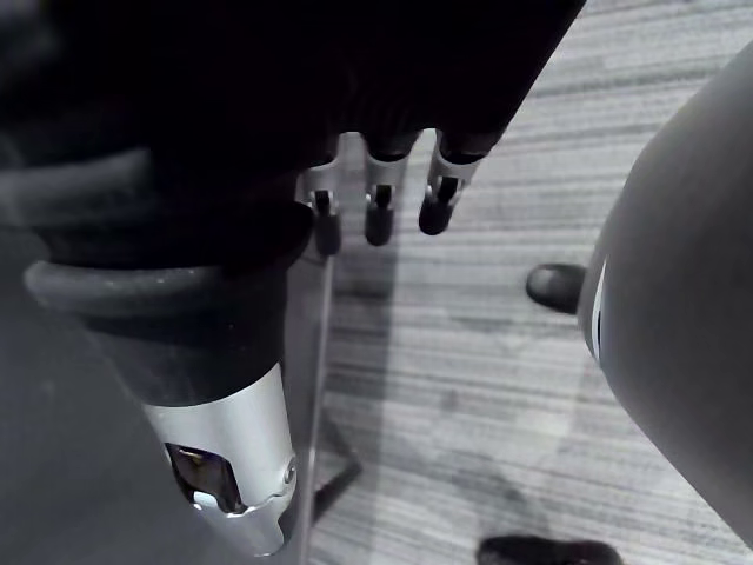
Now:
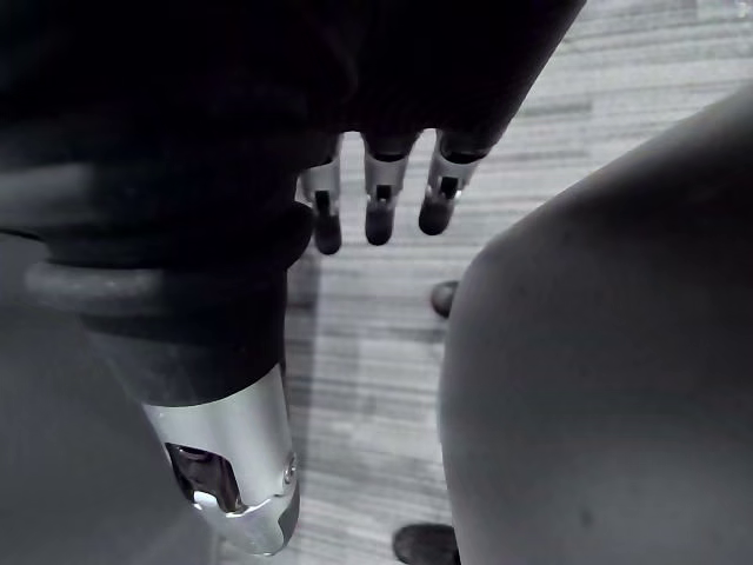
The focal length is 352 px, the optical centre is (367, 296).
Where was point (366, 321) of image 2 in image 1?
[447, 312]
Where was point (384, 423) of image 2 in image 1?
[466, 420]
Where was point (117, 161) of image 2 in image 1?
on the gripper
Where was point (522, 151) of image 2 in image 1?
[635, 120]
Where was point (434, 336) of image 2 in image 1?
[526, 327]
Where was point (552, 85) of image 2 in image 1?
[669, 46]
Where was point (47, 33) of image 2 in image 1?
on the gripper
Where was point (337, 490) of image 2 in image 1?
[413, 488]
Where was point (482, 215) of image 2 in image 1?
[586, 194]
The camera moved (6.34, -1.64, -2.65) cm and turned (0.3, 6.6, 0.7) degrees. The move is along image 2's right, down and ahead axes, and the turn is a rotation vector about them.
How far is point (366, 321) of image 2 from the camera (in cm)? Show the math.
Match in image 1: (447, 312)
Lens distortion: small
With the camera's turn undone = (447, 312) rotated by (-0.3, -6.6, -0.7) degrees = (405, 313)
Shift in x = 405 - 366 = 39 px
Pixels from centre = 405 - 367 = 38 px
Depth = (focal length * move right - pixels from centre * move ahead) / shift = (352 * 6.34 - 38 * (-2.65)) / 39 = (2231.68 - (-100.7)) / 39 = 2332.38 / 39 = 59.8 cm
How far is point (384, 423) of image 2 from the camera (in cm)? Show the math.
Match in image 1: (466, 420)
Lens distortion: small
With the camera's turn undone = (466, 420) rotated by (-0.3, -6.6, -0.7) degrees = (425, 418)
Shift in x = 425 - 384 = 41 px
Pixels from centre = 425 - 367 = 58 px
Depth = (focal length * move right - pixels from centre * move ahead) / shift = (352 * 6.34 - 58 * (-2.65)) / 41 = (2231.68 - (-153.7)) / 41 = 2385.38 / 41 = 58.2 cm
